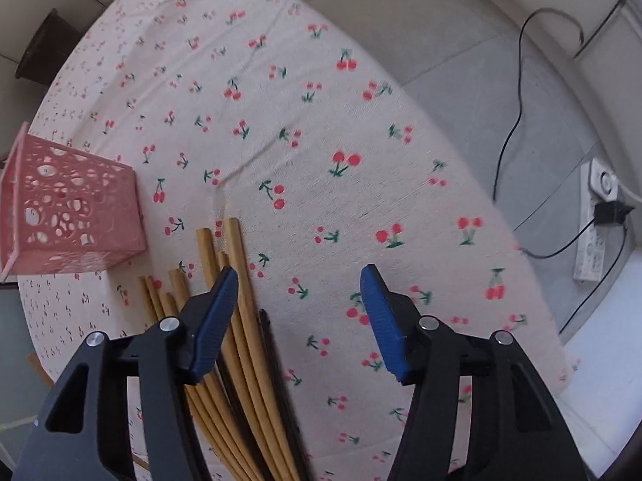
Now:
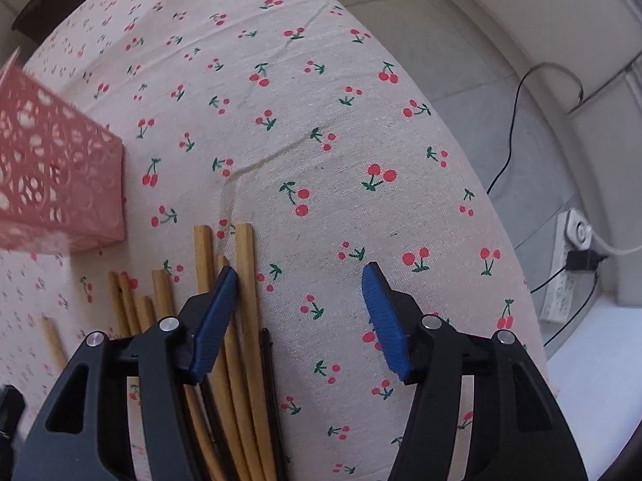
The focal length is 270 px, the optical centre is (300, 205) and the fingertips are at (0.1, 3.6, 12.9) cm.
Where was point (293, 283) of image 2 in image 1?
[279, 267]
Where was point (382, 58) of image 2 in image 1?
[340, 47]
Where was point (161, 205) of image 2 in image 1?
[170, 217]
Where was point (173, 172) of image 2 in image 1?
[175, 187]
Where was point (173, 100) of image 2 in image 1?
[166, 126]
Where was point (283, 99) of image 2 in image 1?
[254, 108]
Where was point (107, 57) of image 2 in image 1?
[107, 96]
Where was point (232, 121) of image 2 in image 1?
[215, 136]
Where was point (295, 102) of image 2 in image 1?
[264, 108]
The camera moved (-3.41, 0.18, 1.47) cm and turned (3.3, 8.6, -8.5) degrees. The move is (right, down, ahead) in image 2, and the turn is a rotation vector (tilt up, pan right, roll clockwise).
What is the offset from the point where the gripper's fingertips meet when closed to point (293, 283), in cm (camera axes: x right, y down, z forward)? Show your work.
Same point in image 1: (279, 267)
Lens distortion: small
With the camera's turn undone = (279, 267) rotated by (-3.3, -8.6, 8.5) degrees = (226, 278)
Disparity in x = 226 - 293 = -67 px
Pixels from centre = 226 - 300 = -74 px
Depth = (focal length · move right - pixels from centre · move ahead) / disparity = (270 · (-3.41) - (-74) · 1.47) / (-67) = (-920.7 - (-108.78)) / (-67) = -811.92 / (-67) = 12.1 cm
Right of the camera = (x - centre x) · depth / focal length = (293 - 300) · 12.1 / 270 = -0.3 cm
Down from the camera = (y - centre y) · depth / focal length = (283 - 205) · 12.1 / 270 = 3.5 cm
Offset = (right, down, depth) - fingertips = (-0.3, 3.5, 12.1) - (0.1, 3.6, 12.9) = (-0.4, -0.1, -0.8) cm
Would the fingertips close on that exact spot? yes
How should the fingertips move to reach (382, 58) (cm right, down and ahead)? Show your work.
Same point in image 1: (340, 47)
Lens distortion: large, but it has little effect on this depth
With the camera's turn undone = (340, 47) rotated by (-3.3, -8.6, 8.5) degrees = (319, 74)
Disparity in x = 319 - 382 = -63 px
Pixels from centre = 319 - 300 = 19 px
Depth = (focal length · move right - pixels from centre · move ahead) / disparity = (270 · (-3.41) - 19 · 1.47) / (-63) = (-920.7 - 27.93) / (-63) = -948.63 / (-63) = 15.1 cm
Right of the camera ≈ 5.4 cm
Down from the camera ≈ -9.6 cm
Offset = (right, down, depth) - fingertips = (5.4, -9.6, 15.1) - (0.1, 3.6, 12.9) = (5.3, -13.2, 2.2) cm
Would the fingertips close on that exact spot? no
